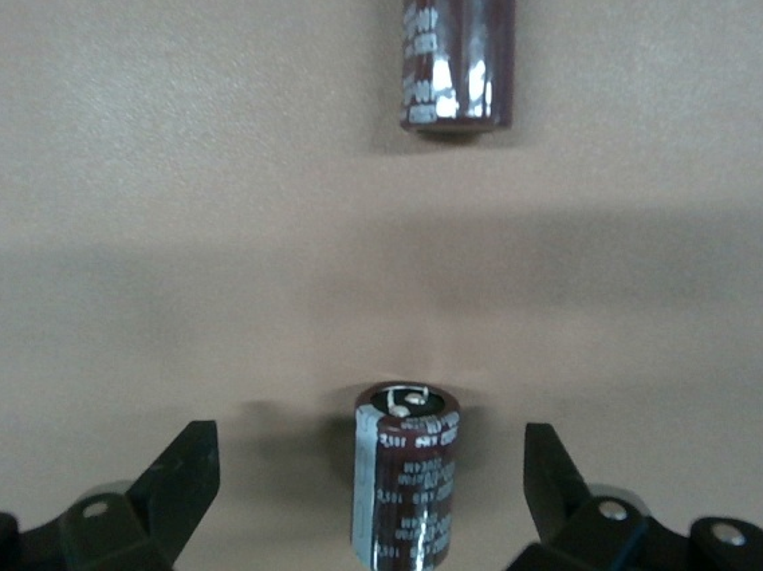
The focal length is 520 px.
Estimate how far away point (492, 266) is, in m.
0.158
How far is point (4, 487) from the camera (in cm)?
16.6
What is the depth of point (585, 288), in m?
0.159
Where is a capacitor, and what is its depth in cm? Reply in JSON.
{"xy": [406, 422], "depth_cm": 13.7}
